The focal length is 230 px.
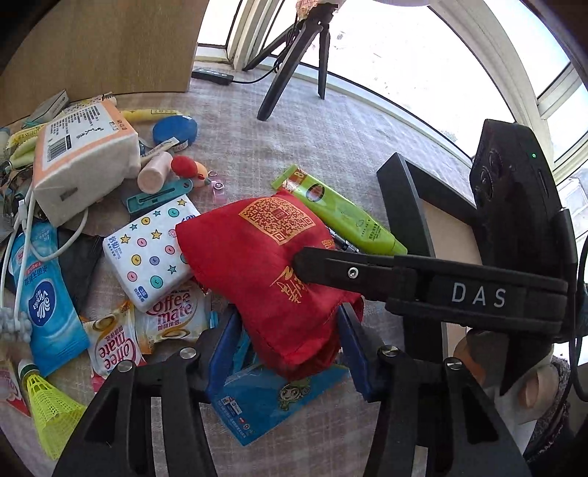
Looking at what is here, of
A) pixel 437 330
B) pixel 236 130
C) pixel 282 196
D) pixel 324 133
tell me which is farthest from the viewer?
pixel 324 133

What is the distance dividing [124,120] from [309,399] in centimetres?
25.1

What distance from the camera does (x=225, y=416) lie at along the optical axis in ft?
0.36

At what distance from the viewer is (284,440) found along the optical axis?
12.7 cm

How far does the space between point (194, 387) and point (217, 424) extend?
98 mm

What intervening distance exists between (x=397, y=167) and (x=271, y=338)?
0.26m

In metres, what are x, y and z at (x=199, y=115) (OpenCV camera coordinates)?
(-0.110, -0.162, 0.222)

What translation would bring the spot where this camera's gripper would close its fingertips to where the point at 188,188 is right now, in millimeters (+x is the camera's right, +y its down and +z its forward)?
(-77, -81, 24)

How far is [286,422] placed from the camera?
0.13 metres

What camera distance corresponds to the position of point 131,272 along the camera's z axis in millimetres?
108

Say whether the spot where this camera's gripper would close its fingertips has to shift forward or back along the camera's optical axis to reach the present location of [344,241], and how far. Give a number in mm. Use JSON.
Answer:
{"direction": "forward", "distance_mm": 78}

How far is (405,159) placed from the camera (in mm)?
262

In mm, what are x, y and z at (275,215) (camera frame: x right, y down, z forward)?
(-9, -20, 131)

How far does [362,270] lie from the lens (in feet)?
0.30

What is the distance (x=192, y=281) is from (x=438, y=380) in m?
0.16

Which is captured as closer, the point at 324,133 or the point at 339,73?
the point at 324,133

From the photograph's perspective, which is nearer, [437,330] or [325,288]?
[325,288]

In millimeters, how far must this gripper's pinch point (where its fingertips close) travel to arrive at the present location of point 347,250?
100

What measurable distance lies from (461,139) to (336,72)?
0.52 m

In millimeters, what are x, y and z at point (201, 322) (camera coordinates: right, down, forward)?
(-59, 49, 137)

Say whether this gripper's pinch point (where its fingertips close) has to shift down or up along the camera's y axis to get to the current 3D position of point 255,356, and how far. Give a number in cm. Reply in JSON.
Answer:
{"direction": "down", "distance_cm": 3.7}

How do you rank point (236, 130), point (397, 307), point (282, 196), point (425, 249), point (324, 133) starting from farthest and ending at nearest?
point (324, 133)
point (236, 130)
point (425, 249)
point (282, 196)
point (397, 307)

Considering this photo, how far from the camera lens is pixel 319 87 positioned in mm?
317

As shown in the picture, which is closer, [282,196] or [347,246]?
[282,196]

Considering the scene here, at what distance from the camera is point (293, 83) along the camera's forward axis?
335mm

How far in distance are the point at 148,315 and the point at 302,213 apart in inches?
4.86

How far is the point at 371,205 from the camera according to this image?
26.1 cm
